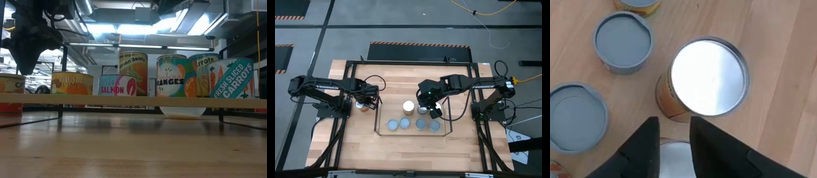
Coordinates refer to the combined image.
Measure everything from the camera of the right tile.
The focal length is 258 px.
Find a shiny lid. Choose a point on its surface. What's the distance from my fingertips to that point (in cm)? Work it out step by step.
Where the fingertips would meet: pixel (680, 130), depth ≈ 10.9 cm
Shiny lid: pixel (708, 77), depth ≈ 21.2 cm
Ahead = object depth − fingertip depth = 21.2 − 10.9 = 10.3 cm
Right of the fingertips ≈ 3.3 cm
Down from the fingertips ≈ -2.6 cm
Straight-line distance = √(ahead² + right² + down²) = √(10.3² + 3.3² + (-2.6)²) = 11.1 cm
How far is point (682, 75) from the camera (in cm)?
20.9
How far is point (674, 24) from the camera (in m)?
0.321
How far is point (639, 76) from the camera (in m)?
0.305
